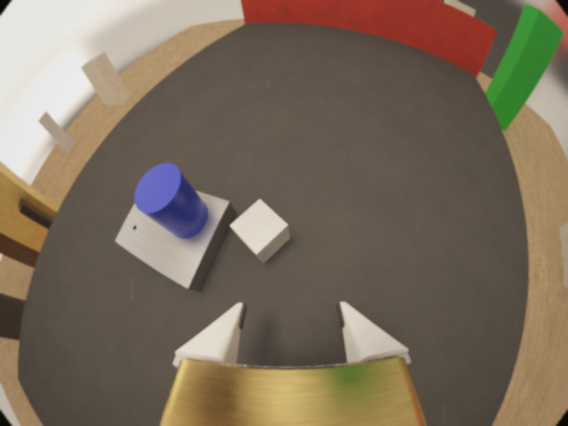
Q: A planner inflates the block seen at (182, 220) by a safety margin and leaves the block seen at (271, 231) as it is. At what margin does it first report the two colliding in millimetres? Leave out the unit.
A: 14
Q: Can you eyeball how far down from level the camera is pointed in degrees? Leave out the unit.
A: 64
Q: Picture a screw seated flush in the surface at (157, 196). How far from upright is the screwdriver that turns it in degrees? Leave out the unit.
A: 0
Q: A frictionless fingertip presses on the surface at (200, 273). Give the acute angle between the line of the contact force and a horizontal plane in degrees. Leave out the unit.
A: 1
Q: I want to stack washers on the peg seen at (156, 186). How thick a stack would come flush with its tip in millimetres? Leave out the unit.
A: 53
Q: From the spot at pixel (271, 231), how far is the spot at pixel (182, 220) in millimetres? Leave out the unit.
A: 68
